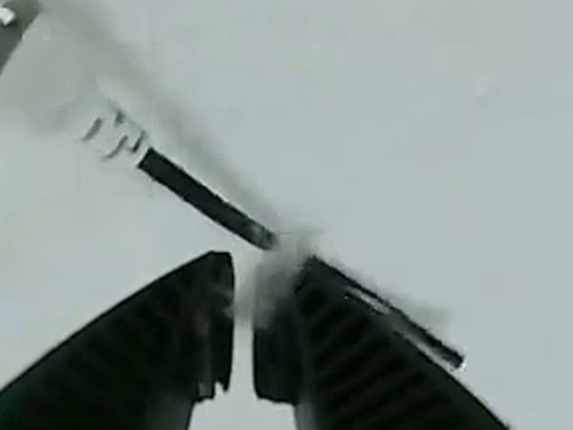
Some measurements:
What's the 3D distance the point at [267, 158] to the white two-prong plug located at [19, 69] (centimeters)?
about 6.4cm
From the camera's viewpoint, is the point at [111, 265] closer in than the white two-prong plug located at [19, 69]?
no
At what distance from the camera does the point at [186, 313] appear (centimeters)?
about 12.1cm
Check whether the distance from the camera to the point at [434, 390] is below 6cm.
no
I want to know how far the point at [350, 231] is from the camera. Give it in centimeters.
about 24.1cm
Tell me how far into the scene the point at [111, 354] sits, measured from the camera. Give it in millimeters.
about 111mm
